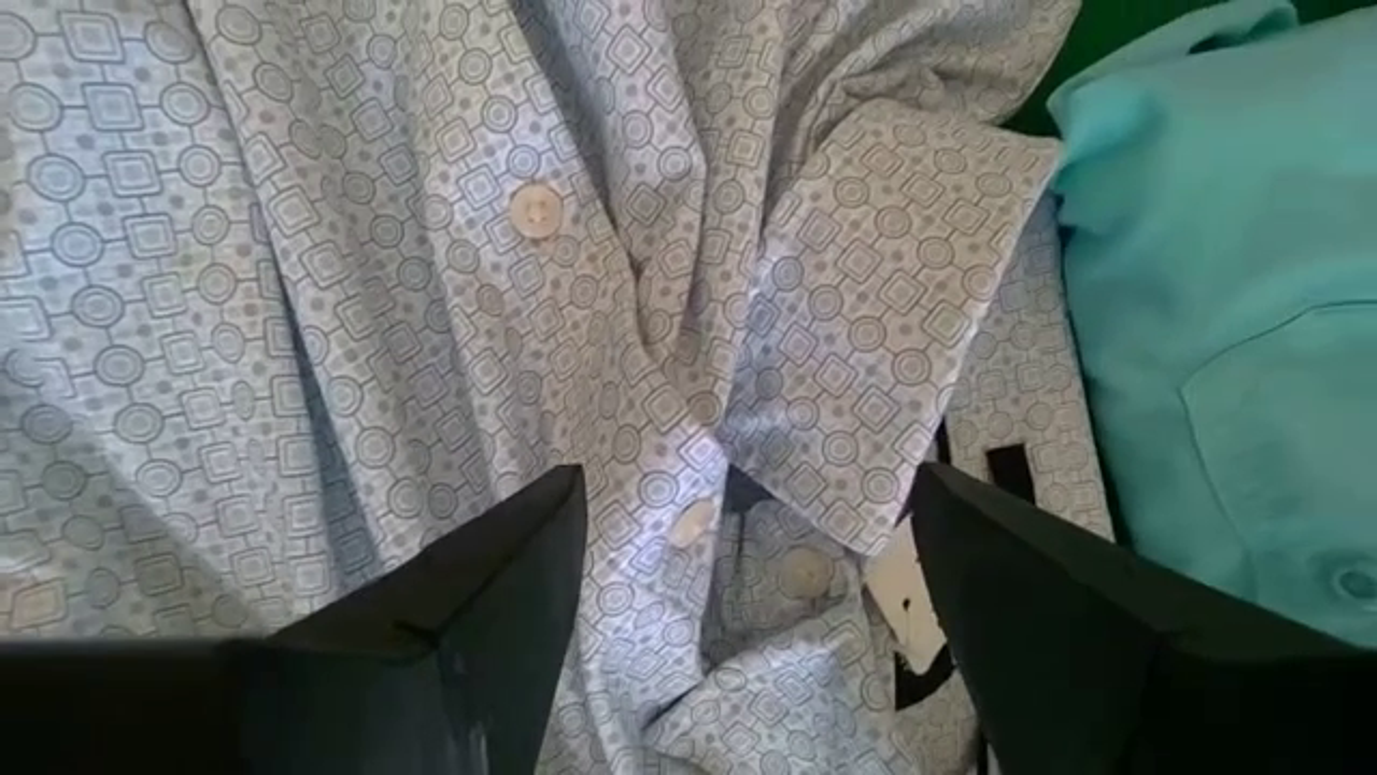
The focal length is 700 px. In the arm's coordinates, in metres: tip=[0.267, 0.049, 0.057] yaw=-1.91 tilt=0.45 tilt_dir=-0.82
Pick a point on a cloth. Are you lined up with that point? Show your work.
Cloth: pixel (1221, 270)
Going straight down, the gripper lands at: (689, 482)
Error right in the image ≈ 0.134 m
Error up in the image ≈ 0.052 m
Image right, in the arm's axes = (cos(yaw), sin(yaw)) = (cos(-1.91), sin(-1.91)) = (-0.333, -0.943)
Image up, in the arm's axes = (-sin(yaw), cos(yaw)) = (0.943, -0.333)
Move = error right × image right + error up × image up = 0.134 × (-0.333, -0.943) + 0.052 × (0.943, -0.333) = (0.004, -0.144) m
Target = tip + move = (0.267, 0.049) + (0.004, -0.144) = (0.271, -0.095) m
Length of the move = √(0.004² + (-0.144)²) = 0.144 m
Lined up (within 0.02 m)? 0.144 ≥ 0.02, so no
